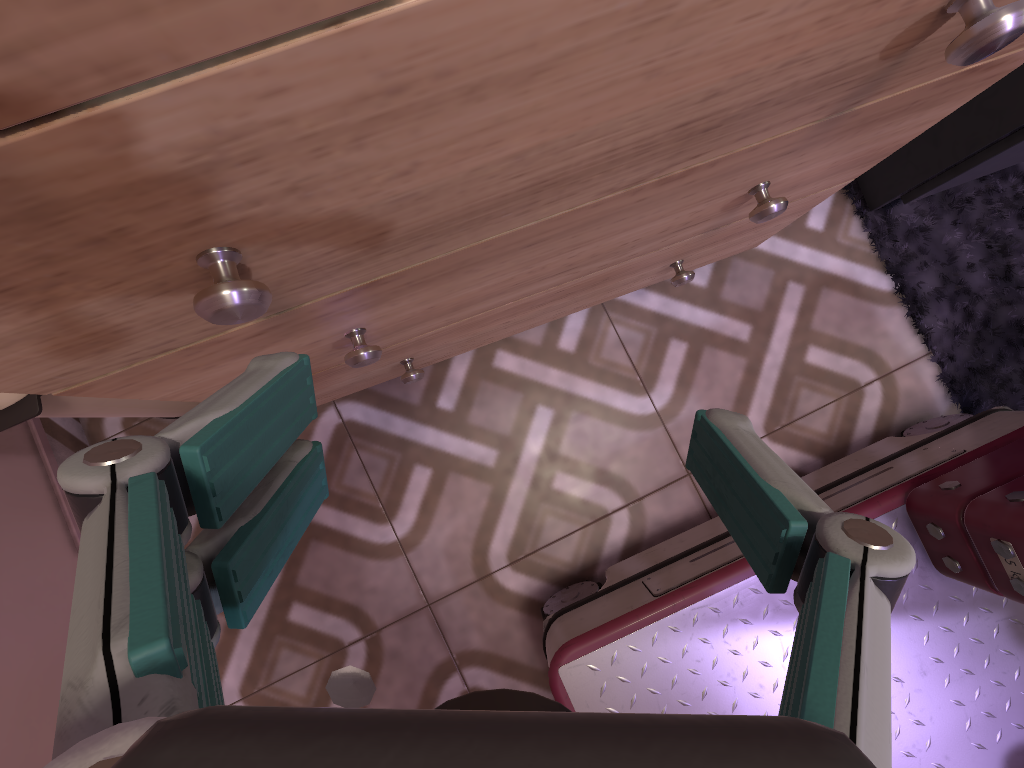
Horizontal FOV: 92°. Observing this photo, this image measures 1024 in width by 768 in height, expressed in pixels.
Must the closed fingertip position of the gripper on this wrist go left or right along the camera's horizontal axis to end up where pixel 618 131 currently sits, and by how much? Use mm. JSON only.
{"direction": "right", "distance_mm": 58}

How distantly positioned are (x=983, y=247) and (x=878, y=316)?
22.8cm

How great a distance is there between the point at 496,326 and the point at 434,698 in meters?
0.640

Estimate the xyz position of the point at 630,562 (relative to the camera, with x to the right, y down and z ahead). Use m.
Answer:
(0.189, 0.285, 0.788)

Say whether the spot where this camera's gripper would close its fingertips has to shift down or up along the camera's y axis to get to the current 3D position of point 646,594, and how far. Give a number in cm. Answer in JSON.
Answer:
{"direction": "down", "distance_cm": 26.4}

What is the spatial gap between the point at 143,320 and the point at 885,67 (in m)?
0.468

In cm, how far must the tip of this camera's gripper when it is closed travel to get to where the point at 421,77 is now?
13.4

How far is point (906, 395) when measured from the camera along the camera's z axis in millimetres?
874

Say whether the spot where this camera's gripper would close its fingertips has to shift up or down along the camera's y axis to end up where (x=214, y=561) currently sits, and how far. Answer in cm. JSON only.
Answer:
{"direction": "down", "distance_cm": 1.8}

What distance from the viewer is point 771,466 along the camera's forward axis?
0.354ft

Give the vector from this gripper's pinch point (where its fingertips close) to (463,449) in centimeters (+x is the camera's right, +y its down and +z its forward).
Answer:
(-8.3, 9.8, 73.2)

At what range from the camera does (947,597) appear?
618 mm

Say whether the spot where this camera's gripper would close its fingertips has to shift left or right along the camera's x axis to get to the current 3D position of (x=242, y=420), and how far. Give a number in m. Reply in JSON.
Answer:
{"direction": "left", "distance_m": 0.052}

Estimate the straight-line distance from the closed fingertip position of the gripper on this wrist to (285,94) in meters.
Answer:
0.134

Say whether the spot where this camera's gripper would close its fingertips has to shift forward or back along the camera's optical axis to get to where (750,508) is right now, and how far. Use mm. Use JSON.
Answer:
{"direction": "back", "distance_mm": 26}

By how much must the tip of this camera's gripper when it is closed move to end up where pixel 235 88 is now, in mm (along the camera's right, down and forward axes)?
(-82, -106, 18)

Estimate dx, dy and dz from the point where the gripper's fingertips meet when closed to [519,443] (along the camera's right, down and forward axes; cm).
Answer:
(1.5, 8.8, 73.3)

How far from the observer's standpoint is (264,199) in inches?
8.26

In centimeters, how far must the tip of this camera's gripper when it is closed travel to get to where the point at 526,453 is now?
74.0

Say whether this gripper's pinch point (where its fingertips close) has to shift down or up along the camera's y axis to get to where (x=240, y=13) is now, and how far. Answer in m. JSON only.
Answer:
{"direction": "up", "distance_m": 0.113}
